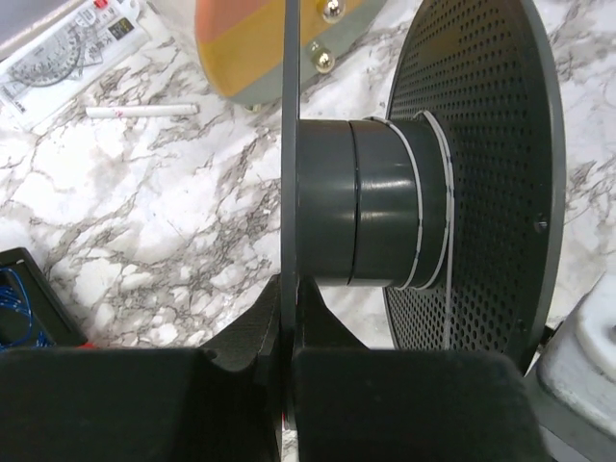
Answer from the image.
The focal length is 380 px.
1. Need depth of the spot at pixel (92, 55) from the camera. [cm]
~43.0 centimeters
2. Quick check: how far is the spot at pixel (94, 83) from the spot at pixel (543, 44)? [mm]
~470 millimeters
